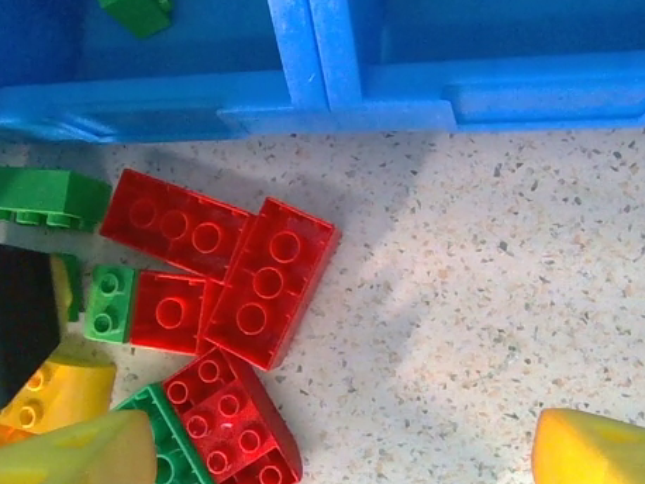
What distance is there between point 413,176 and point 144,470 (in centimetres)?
17.5

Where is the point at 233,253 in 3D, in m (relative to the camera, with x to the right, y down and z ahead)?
(-0.036, 0.005, 0.226)

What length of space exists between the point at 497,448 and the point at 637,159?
129 millimetres

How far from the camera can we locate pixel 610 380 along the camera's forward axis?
21.2cm

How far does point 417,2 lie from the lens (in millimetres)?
242

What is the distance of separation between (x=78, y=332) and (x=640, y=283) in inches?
9.78

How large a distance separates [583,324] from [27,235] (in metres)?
0.260

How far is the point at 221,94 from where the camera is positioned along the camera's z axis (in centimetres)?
20.0

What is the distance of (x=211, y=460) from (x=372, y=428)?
0.066 metres

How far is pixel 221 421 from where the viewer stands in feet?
0.739

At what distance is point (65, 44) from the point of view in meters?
0.265

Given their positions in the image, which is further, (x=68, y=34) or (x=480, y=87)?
(x=68, y=34)

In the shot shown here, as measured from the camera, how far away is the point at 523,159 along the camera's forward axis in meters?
0.228

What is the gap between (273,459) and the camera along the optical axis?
22.1cm

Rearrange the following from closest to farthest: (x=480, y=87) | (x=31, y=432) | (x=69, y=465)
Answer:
(x=69, y=465), (x=480, y=87), (x=31, y=432)

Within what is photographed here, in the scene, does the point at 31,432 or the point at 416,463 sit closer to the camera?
the point at 416,463

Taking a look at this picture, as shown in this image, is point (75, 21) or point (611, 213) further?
point (75, 21)

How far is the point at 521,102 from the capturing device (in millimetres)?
188

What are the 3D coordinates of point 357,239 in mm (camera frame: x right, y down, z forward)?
(15, -1, 240)

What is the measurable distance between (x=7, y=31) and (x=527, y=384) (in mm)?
259

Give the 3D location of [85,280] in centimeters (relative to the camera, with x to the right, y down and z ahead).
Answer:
(-11.4, 1.9, 26.6)

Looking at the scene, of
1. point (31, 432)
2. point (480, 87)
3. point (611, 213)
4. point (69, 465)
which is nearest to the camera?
point (69, 465)

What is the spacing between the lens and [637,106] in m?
0.185
